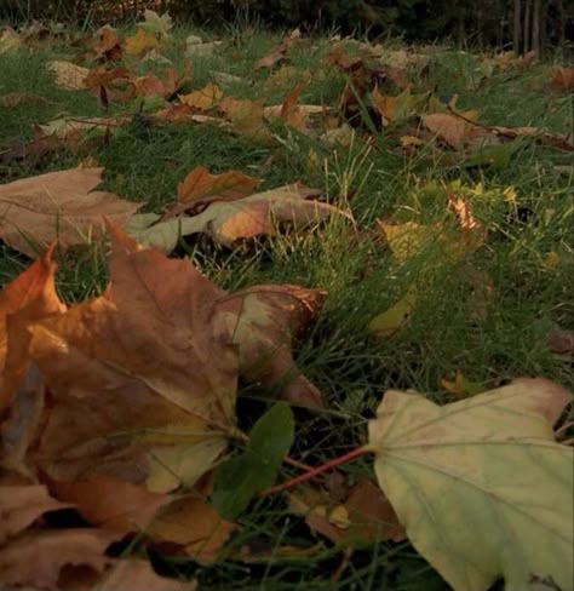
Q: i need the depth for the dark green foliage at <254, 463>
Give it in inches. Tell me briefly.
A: About 25.7 inches.
